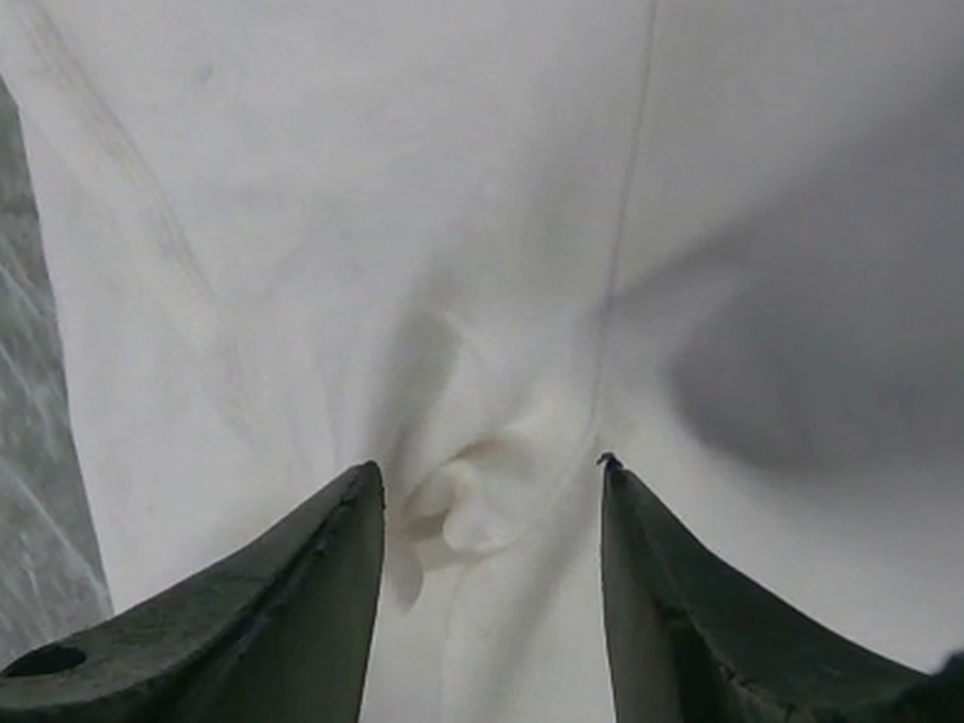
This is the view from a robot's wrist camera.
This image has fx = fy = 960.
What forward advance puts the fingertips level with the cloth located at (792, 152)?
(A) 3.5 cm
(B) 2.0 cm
A
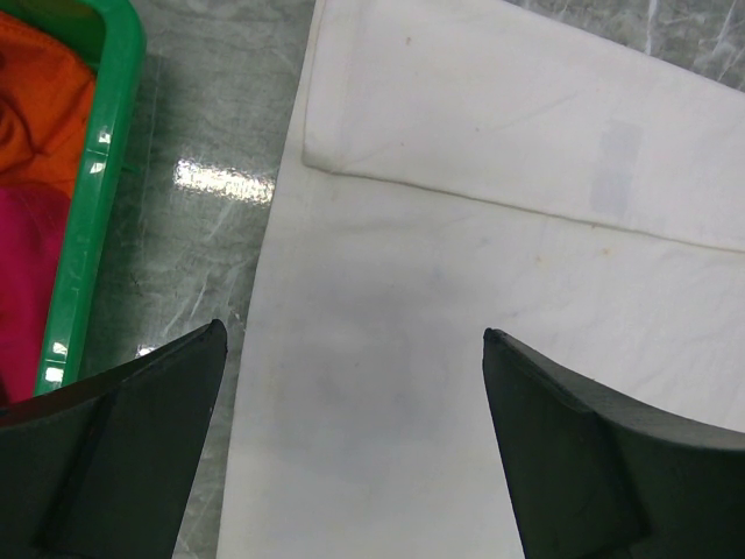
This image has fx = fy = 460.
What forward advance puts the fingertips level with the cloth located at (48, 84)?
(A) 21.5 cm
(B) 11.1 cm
B
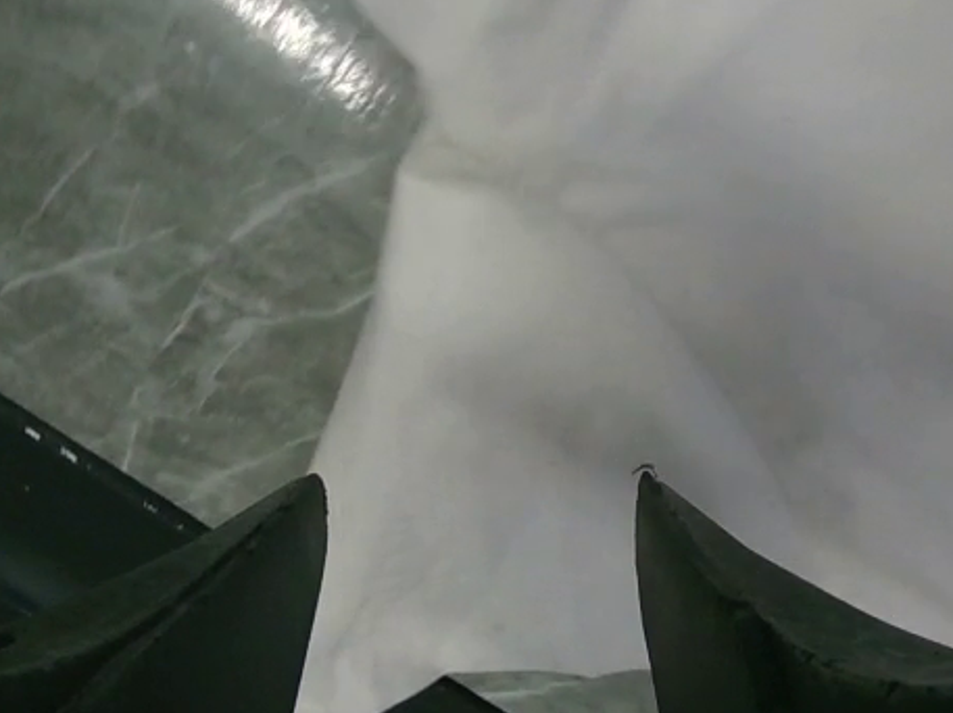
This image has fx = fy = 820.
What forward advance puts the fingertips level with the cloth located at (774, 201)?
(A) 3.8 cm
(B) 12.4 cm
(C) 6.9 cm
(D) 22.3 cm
C
